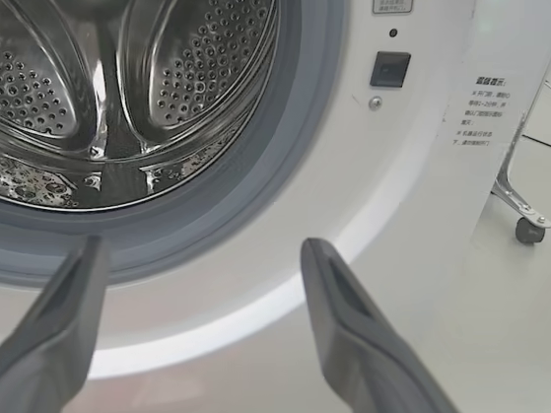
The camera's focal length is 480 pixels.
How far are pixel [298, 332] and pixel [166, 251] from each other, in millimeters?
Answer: 134 millimeters
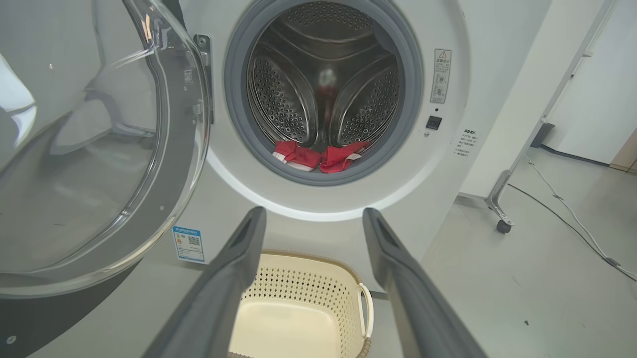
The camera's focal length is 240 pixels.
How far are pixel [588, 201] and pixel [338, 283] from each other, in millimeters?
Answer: 2107 millimeters
